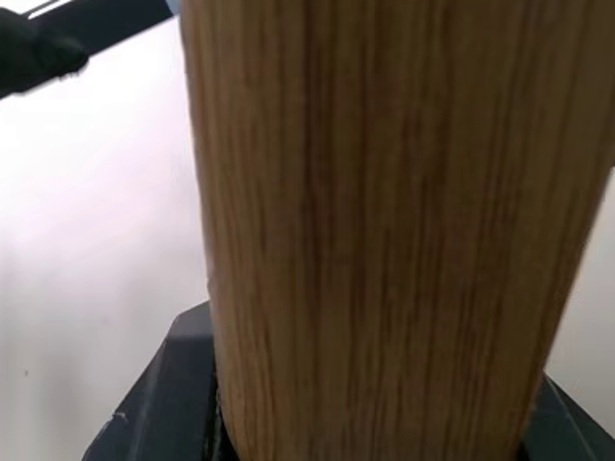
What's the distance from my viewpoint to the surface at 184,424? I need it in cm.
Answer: about 6 centimetres
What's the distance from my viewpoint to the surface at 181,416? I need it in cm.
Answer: about 6 centimetres
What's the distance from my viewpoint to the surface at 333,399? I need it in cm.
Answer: about 5 centimetres
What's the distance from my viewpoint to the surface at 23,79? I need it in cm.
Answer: about 19 centimetres
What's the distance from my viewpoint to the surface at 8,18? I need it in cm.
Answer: about 18 centimetres
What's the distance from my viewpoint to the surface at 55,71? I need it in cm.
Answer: about 19 centimetres
